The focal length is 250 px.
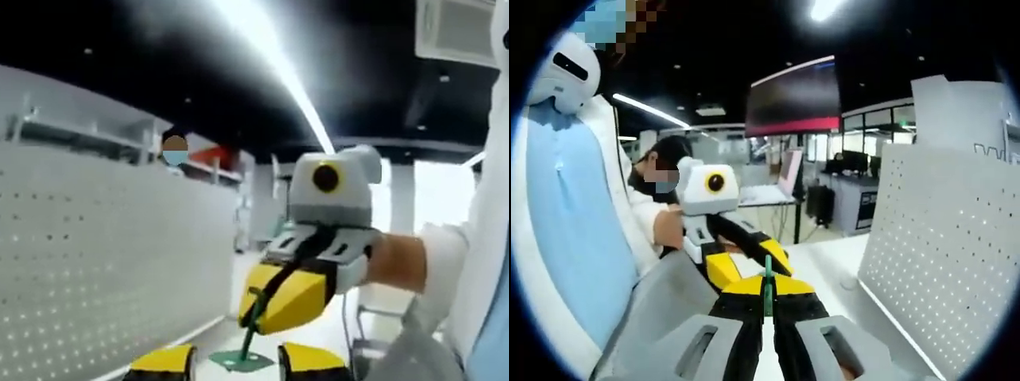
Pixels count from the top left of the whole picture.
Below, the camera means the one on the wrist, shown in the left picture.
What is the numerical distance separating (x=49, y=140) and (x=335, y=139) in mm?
4736

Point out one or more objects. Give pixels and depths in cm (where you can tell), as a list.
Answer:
- white perforated mounting plate (63, 275): 25.9 cm
- thin green hook assembly (250, 326)

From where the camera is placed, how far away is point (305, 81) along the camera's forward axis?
305.2 cm

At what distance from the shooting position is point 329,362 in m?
0.076

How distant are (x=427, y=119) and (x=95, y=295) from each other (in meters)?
4.499

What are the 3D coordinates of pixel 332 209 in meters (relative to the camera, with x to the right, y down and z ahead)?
(0.071, 0.016, 0.224)

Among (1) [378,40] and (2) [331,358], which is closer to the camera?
(2) [331,358]

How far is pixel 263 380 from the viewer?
36.3 centimetres

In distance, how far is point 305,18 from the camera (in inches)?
74.57

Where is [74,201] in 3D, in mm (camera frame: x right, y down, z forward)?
(-248, 6, 287)

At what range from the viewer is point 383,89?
9.495 ft

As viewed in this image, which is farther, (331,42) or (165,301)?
(331,42)

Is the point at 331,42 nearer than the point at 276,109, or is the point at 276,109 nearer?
the point at 331,42

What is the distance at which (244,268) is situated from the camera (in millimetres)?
1429

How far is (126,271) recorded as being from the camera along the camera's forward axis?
0.367 metres

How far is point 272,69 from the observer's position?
290.0cm

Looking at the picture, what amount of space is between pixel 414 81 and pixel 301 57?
1445 mm

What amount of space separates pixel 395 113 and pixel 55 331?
4348mm
